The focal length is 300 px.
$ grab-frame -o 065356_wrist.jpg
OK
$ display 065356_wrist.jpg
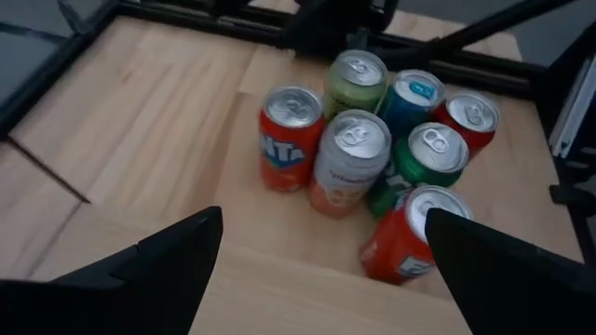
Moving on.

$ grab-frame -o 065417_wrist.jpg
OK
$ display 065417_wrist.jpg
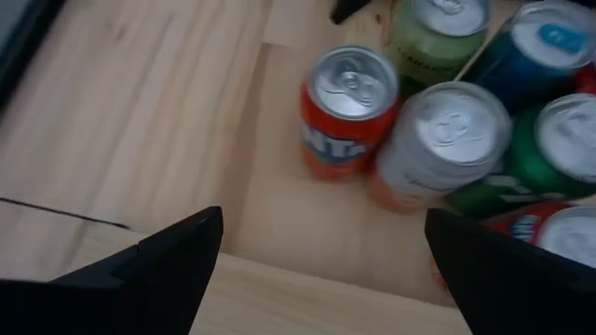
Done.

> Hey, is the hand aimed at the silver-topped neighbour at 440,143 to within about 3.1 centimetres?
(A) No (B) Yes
A
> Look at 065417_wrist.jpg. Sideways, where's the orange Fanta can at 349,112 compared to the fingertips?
2 centimetres to the right.
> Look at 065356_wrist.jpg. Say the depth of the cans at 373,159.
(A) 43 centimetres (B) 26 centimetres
B
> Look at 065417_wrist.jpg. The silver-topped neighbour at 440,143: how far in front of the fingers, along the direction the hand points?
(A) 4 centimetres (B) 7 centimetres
B
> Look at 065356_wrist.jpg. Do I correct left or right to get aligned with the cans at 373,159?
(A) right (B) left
A
